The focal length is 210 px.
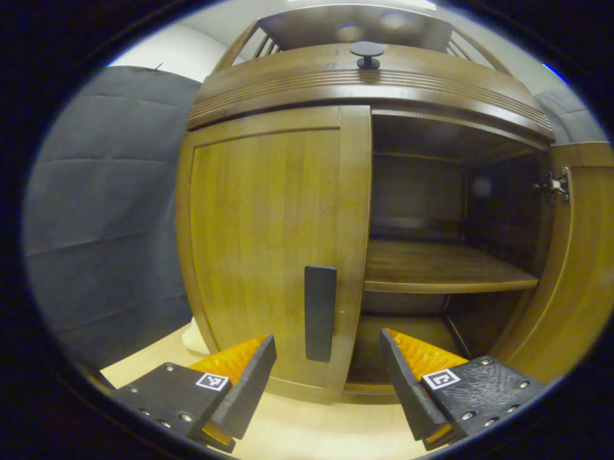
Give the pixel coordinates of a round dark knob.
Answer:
(367, 53)

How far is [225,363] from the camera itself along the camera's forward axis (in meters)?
0.09

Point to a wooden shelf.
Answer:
(442,265)

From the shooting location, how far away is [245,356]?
103 millimetres

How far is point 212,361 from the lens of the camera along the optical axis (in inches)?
3.56

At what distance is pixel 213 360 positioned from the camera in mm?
92

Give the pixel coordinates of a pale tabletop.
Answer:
[308, 428]

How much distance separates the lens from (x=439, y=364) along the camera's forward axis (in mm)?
72

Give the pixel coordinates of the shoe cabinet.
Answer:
(359,83)
